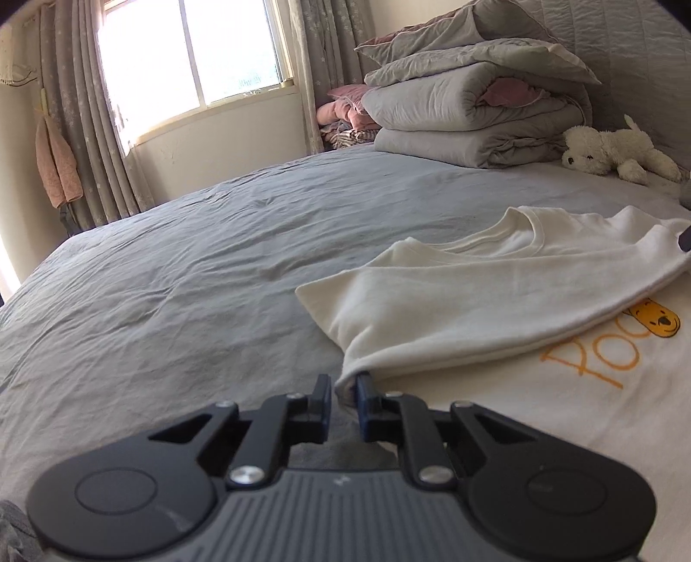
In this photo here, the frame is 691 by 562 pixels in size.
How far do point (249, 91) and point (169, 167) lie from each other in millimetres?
839

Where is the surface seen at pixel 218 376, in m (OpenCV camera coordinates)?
(-0.087, 0.051, 0.214)

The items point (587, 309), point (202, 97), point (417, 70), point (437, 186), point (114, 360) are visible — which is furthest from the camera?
point (202, 97)

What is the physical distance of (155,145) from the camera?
1885 mm

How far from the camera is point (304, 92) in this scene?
1.916 metres

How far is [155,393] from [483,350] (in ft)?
0.737

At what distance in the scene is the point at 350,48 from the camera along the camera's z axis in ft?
6.053

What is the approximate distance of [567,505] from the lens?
0.044m

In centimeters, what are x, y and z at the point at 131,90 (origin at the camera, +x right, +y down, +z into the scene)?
(-157.0, -160.0, 162.3)

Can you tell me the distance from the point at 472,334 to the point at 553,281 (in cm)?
10.9

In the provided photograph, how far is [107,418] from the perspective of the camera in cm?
18.8

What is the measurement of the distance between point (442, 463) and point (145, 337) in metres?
0.305

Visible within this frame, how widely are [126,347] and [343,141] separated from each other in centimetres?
189.3

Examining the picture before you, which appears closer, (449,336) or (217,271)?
(449,336)

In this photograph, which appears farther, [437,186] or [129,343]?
[437,186]

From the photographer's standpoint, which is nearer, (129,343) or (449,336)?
(449,336)

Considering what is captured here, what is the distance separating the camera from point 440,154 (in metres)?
0.718

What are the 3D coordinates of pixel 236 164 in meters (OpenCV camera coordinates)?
(-0.771, -1.033, 2.136)

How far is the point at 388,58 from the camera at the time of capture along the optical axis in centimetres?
87.8

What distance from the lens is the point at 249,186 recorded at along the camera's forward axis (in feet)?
2.968

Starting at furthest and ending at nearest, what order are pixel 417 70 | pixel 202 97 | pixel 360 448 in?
1. pixel 202 97
2. pixel 417 70
3. pixel 360 448

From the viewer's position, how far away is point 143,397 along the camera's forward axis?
0.204m

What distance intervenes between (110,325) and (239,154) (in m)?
2.165
